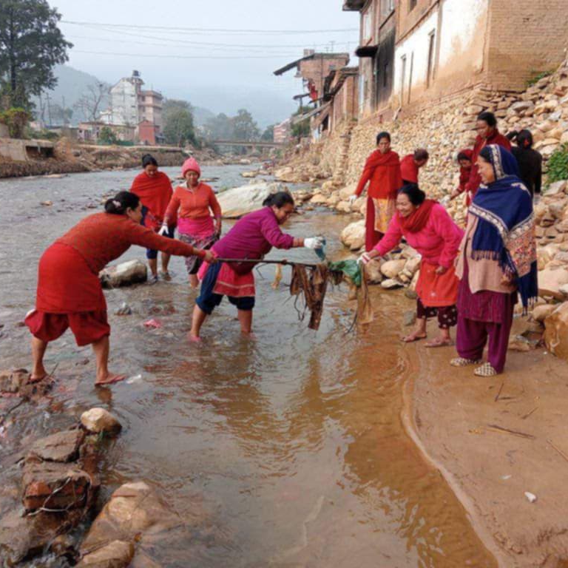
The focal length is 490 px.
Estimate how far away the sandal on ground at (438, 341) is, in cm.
486.3
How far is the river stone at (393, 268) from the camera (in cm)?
739.8
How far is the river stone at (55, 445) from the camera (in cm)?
312.9
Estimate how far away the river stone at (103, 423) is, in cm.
354.3
